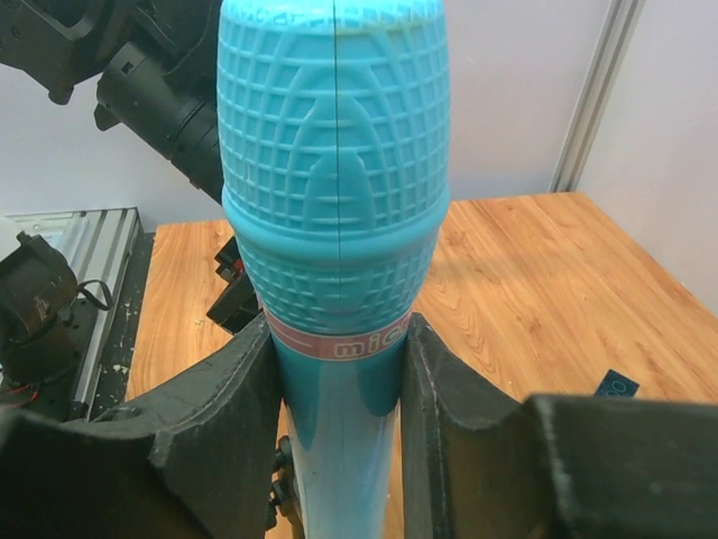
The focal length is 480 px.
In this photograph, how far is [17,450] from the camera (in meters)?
0.033

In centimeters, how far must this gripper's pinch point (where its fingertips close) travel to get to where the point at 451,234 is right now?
59.8

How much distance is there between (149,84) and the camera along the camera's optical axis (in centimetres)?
24.6

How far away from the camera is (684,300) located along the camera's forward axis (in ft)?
2.068

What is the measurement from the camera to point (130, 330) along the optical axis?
1.840ft

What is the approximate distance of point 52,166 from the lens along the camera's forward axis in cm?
67.4

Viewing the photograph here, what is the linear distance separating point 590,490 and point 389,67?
56 mm

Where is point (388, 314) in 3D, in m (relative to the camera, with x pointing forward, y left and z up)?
(0.095, -0.006, -0.009)

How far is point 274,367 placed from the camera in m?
0.106

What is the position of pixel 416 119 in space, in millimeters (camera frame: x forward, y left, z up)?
(72, -9, 23)

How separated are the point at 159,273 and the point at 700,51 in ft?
2.428

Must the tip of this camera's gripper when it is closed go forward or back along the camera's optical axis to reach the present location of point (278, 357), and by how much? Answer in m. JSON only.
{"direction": "back", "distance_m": 0.042}

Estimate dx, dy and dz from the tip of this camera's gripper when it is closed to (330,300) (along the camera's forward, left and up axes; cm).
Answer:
(-6.3, -0.2, 1.2)

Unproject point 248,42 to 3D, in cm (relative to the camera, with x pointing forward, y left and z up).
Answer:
(6.6, 1.5, 3.1)

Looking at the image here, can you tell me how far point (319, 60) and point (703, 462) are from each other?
0.059 metres

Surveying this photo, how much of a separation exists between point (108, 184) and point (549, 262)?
654mm

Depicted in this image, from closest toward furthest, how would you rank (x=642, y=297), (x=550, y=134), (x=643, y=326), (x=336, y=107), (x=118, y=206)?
(x=336, y=107), (x=643, y=326), (x=642, y=297), (x=118, y=206), (x=550, y=134)

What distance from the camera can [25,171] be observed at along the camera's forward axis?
0.669 meters

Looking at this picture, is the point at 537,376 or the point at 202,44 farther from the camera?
the point at 537,376

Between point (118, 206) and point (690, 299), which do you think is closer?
point (690, 299)

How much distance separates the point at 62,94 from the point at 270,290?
0.229 metres

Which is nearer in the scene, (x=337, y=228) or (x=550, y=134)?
(x=337, y=228)

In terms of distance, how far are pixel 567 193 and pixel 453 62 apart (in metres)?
0.314

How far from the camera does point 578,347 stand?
1.838 ft

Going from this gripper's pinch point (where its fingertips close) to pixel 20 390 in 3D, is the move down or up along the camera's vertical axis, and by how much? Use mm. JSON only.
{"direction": "down", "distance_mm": 101}

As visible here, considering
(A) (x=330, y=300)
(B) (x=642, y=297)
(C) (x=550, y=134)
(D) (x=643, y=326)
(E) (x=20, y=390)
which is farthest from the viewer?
(C) (x=550, y=134)

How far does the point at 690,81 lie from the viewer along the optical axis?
2.002 ft
